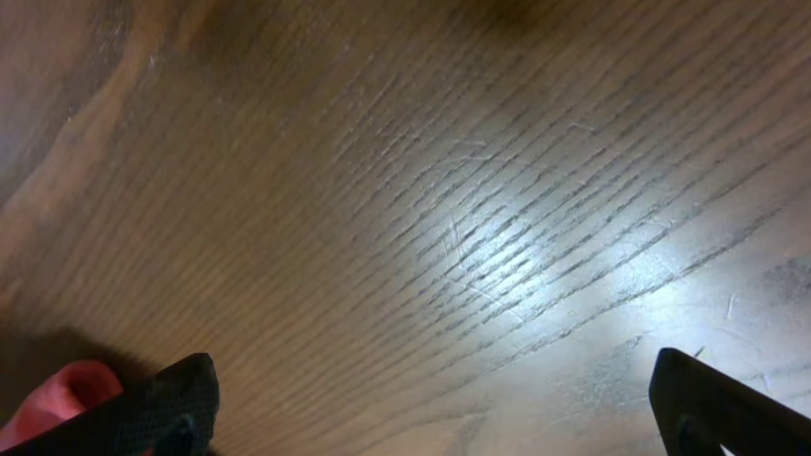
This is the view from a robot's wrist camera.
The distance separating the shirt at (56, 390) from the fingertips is 210 mm.
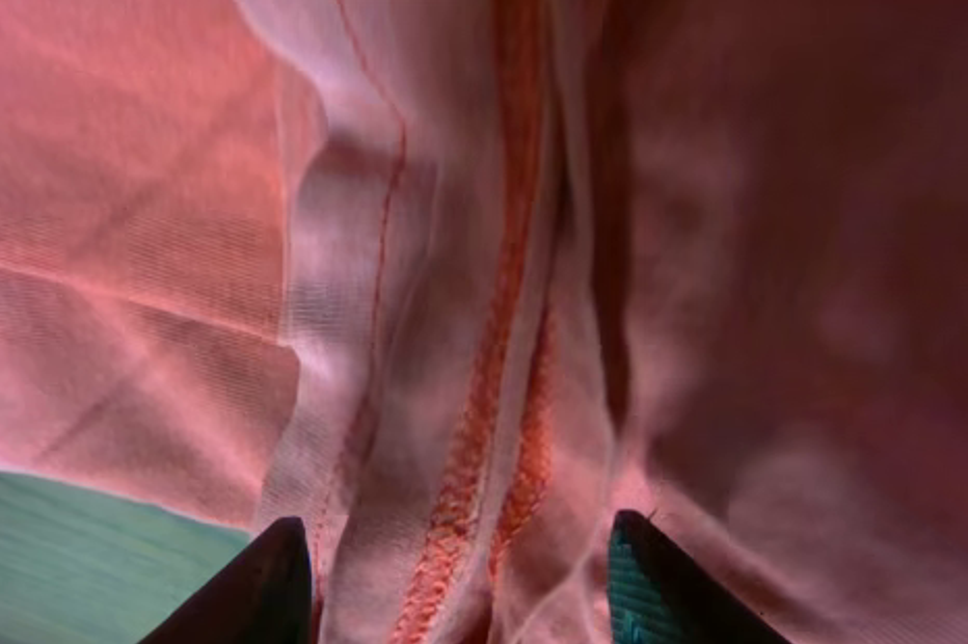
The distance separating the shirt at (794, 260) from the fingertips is 62 mm.
